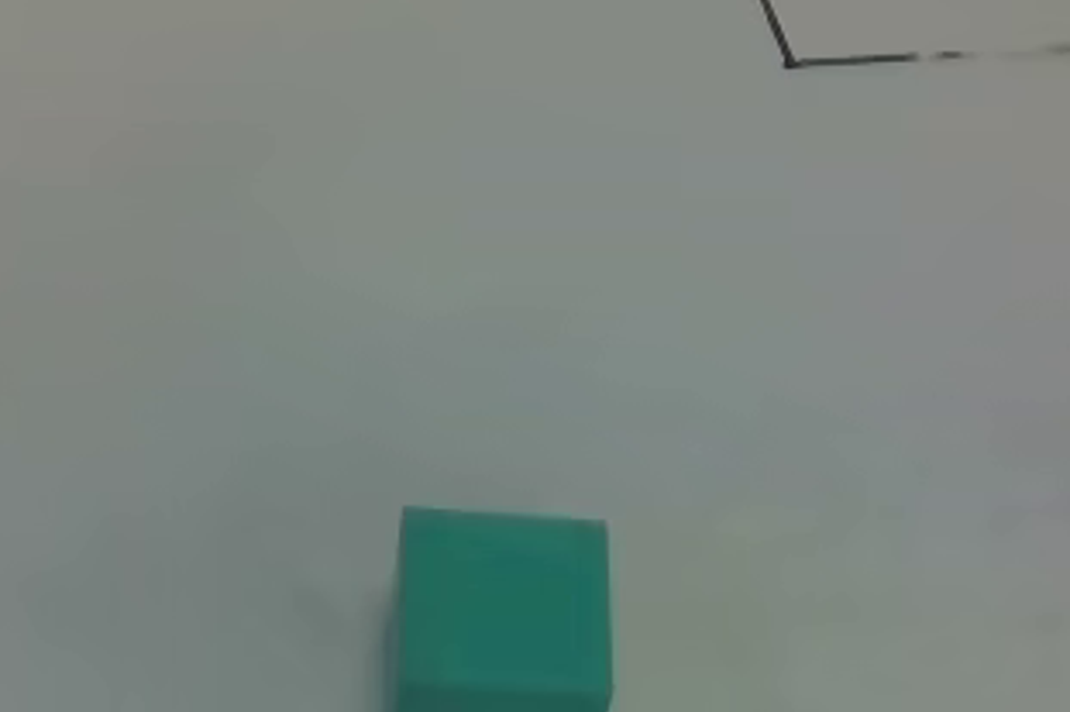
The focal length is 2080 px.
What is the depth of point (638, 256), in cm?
49.4
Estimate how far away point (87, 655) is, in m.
0.410
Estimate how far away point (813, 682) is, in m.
0.427
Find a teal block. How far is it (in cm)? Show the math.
Pixel: (504, 603)
Edges: (391, 648), (611, 664)
Size in the image = sqrt((611 - 391)**2 + (664 - 648)**2) = 221 px
Real size ~ 3.9 cm
Distance from the camera = focal length * real size / size in the image = 2080 * 3.9 / 221 = 36.7 cm
